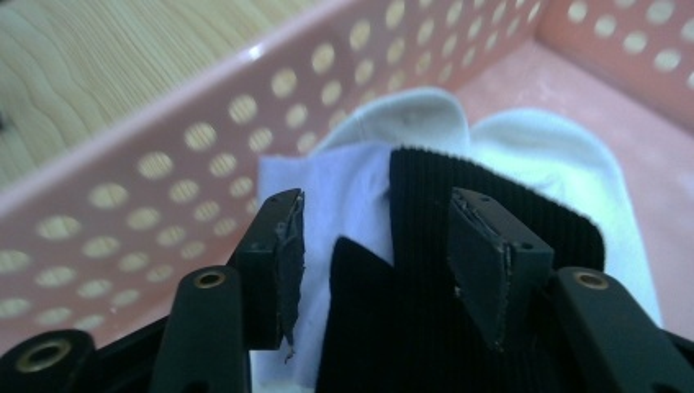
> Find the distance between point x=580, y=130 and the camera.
0.146 m
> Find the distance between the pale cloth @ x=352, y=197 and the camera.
0.143 m
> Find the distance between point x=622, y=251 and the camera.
0.137 m
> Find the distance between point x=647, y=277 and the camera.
0.133 m
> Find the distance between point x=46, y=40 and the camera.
0.246 m
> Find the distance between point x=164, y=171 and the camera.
0.104 m
